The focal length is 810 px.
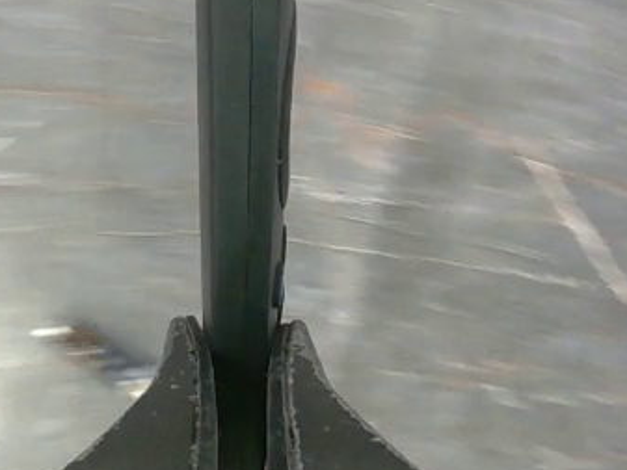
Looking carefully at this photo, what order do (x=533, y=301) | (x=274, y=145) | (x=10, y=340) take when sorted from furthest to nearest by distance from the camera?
(x=533, y=301) > (x=10, y=340) > (x=274, y=145)

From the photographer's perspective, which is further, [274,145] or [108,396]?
[108,396]

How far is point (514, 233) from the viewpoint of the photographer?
289 mm

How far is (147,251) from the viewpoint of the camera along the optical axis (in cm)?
27.4

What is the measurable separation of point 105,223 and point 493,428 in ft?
0.496

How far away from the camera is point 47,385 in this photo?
0.265 meters

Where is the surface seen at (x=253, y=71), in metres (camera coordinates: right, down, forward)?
(-0.008, -0.021, 0.103)

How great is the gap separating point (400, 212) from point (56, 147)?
0.122 meters

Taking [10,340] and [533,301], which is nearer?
[10,340]

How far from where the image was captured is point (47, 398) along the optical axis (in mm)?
264

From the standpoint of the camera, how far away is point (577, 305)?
28.9 cm

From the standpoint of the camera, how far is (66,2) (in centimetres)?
28.1

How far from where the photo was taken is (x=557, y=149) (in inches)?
11.61

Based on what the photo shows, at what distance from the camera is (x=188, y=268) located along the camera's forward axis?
10.83 inches

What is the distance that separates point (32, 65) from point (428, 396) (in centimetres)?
18.0

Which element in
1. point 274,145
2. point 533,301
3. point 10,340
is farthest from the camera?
point 533,301

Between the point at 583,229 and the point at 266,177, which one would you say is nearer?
the point at 266,177

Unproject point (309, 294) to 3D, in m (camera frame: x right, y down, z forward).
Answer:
(-0.002, 0.021, 0.278)

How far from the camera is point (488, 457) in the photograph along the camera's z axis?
279mm

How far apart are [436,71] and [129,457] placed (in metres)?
0.235

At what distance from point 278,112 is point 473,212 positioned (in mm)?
193

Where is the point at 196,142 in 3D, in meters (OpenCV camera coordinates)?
(-0.041, -0.033, 0.281)
